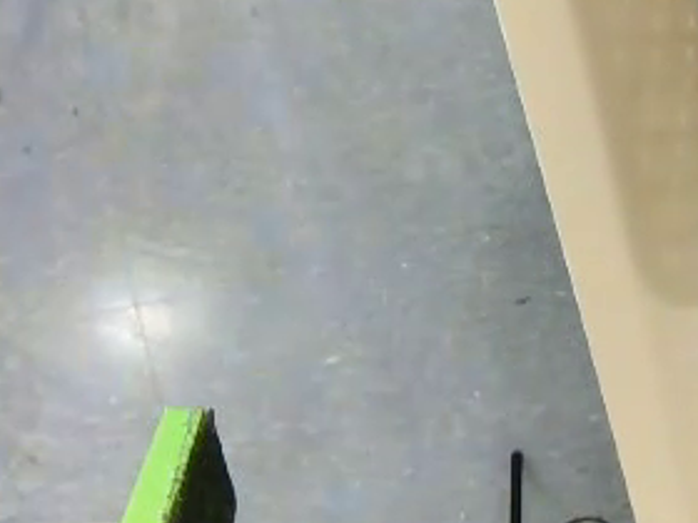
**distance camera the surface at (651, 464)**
The surface at (651, 464) sits about 317 mm away.

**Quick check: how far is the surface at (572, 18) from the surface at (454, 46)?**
It comes to 891 mm.

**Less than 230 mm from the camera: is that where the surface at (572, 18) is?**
No

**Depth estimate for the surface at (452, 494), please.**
Somewhere near 1229 mm.

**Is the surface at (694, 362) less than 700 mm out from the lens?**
Yes

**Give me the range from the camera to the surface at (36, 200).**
The depth is 1319 mm.

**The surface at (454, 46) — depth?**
It's roughly 1177 mm from the lens.

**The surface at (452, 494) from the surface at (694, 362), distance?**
Best guess: 962 mm.

